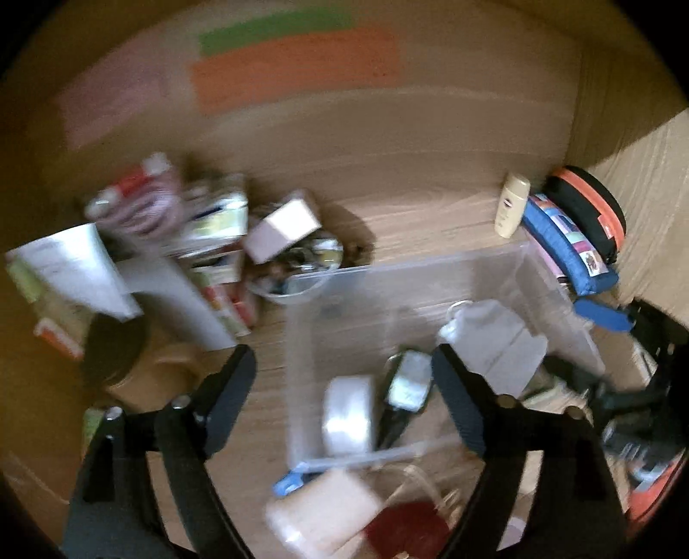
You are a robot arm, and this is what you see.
Query: Which of these is closer to the viewer: the jar at [349, 415] or the bin at [555, 293]?
(A) the jar (B) the bin
Result: A
Query: At what distance from the camera does the point at [162, 149] appear?
(A) 20.1 cm (B) 11.6 cm
Result: A
Query: Tell me the distance from the viewpoint to the bottle at [407, 382].
(A) 10.2 cm (B) 32.4 cm (C) 57.8 cm (D) 18.2 cm
Result: D
Query: Depth of the pouch at [495, 339] from the viewer?
(A) 4.9 cm (B) 19.3 cm (C) 38.2 cm (D) 9.7 cm
Result: B
Query: Range to the point at [538, 321]?
(A) 22.4 cm (B) 15.4 cm (C) 32.5 cm
Result: A
